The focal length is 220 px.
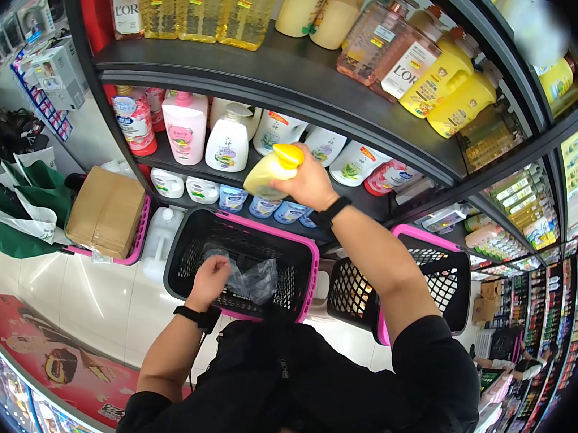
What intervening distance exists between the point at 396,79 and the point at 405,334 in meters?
0.427

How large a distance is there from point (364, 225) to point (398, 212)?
1.586 feet

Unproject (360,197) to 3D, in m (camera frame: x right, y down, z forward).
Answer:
(0.249, -0.065, 0.744)

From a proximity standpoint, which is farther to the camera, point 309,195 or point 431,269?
point 431,269

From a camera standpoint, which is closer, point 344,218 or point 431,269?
point 344,218

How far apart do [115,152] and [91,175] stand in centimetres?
15.1

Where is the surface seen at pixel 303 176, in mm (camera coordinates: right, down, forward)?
(27, -72, 400)

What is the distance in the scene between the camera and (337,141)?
56.3 cm

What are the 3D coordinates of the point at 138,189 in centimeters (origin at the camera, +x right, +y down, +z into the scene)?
(-57.2, -10.0, 70.2)

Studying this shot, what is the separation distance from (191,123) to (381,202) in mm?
647

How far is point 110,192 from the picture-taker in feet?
2.071

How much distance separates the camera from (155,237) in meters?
0.838

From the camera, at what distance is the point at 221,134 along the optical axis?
1.482ft

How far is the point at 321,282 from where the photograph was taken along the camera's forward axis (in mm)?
1509

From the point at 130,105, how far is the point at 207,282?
0.418m

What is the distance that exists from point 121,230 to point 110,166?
332mm

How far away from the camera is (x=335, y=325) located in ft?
6.250

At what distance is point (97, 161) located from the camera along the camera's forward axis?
700 millimetres

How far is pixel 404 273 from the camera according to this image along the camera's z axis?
31.8cm

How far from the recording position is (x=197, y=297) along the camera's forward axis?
400mm
